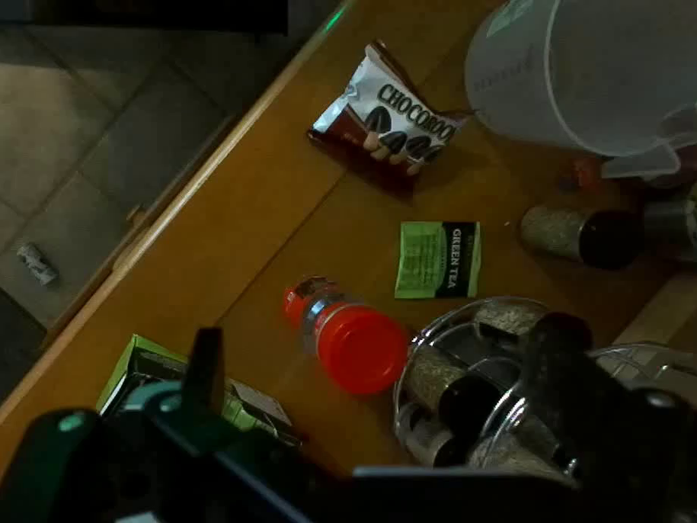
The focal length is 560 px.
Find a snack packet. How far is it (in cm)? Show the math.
Location: (396, 123)
Opposite edges: (344, 91), (431, 159)
Span in the image = √((431 - 344)² + (159 - 91)²) = 110 px
Physical span ≈ 8.6 cm
Distance from the camera = focal length · physical span / span in the image = 560 · 8.6 / 110 = 43.8 cm
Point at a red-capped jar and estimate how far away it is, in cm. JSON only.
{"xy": [362, 351], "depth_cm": 34.1}
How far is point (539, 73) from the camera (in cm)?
34.4
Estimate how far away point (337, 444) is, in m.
0.50
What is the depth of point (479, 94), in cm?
43.3
